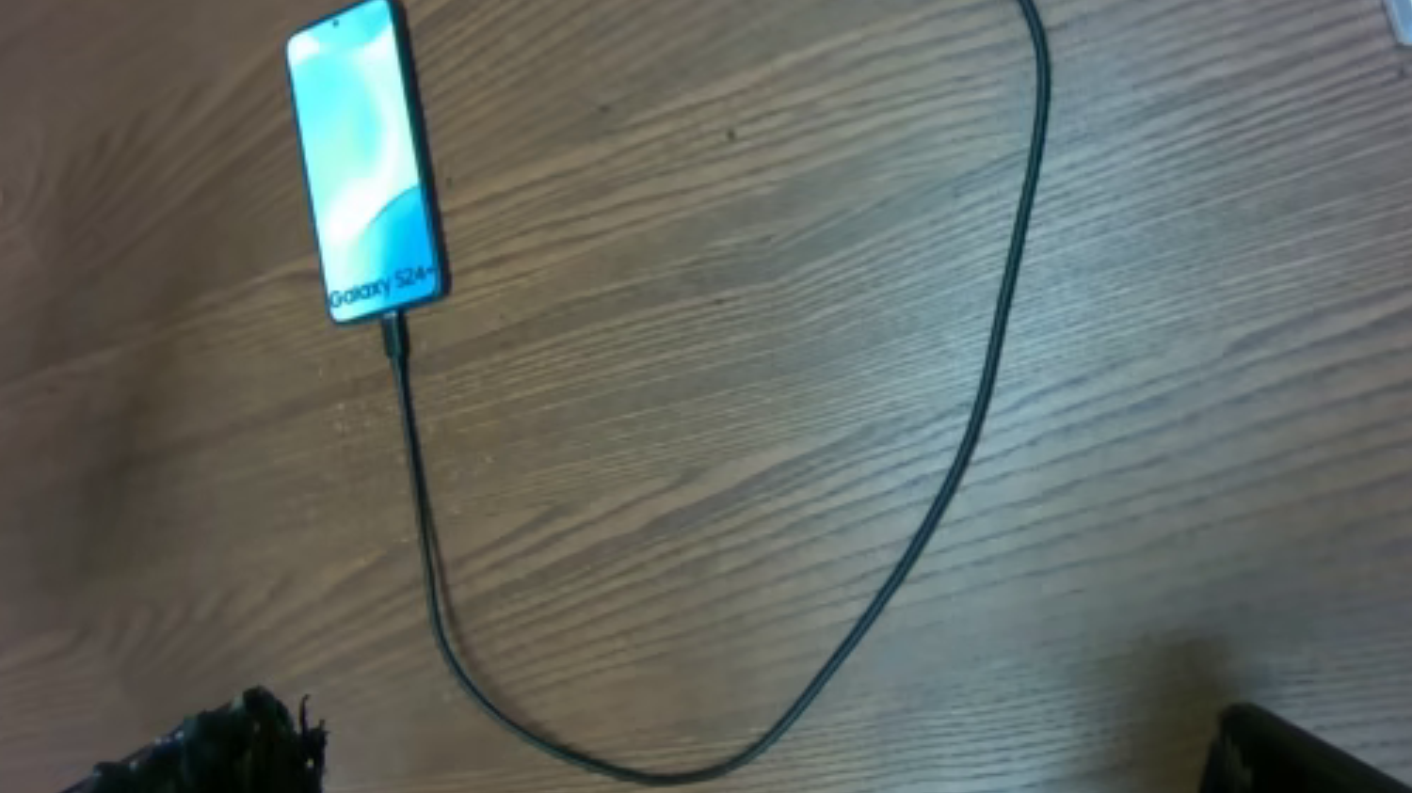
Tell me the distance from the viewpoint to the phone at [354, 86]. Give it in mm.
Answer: Its depth is about 468 millimetres.
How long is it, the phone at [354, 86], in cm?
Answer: Estimated 15.7 centimetres.
